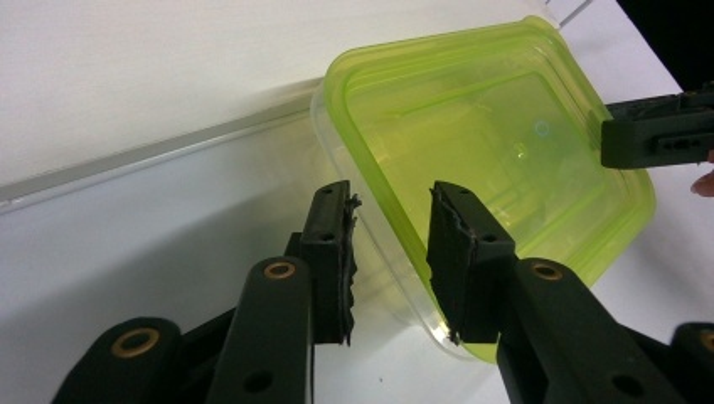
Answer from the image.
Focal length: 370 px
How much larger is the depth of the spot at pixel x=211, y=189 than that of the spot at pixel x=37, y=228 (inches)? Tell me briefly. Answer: Close to 1.0in.
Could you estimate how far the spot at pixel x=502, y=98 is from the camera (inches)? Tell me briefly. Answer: It's roughly 7.3in from the lens.
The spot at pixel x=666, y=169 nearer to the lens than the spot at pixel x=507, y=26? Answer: No.
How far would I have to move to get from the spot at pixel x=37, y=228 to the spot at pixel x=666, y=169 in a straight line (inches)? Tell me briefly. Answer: approx 15.6in
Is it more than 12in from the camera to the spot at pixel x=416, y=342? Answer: No.
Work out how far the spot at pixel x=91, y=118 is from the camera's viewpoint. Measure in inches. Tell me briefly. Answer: It's 4.5in away.
